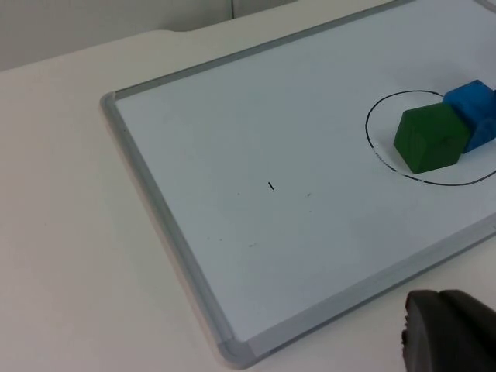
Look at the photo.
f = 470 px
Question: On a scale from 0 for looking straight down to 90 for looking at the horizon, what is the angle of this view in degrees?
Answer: 42

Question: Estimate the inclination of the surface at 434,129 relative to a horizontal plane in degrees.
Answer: 6

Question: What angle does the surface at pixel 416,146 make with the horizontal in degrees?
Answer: 90

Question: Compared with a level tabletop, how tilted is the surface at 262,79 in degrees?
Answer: 1

